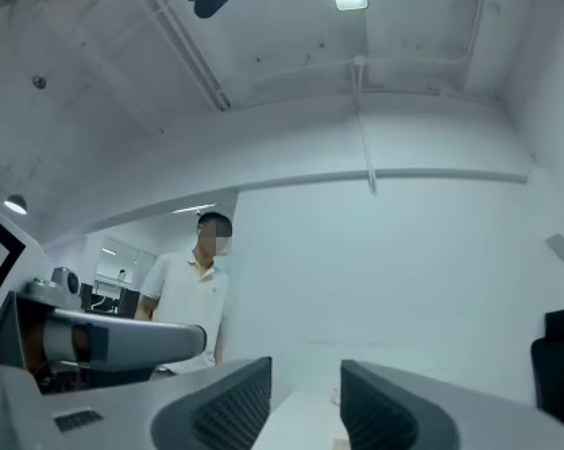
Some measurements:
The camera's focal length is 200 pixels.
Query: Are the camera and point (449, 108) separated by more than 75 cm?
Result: Yep.
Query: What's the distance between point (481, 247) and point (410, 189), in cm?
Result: 58.1 cm.
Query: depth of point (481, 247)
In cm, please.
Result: 86.1 cm.
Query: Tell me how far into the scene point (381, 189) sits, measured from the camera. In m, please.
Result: 1.274 m.
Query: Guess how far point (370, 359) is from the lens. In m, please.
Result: 0.829 m.
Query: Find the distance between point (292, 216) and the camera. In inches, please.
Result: 55.5 in.
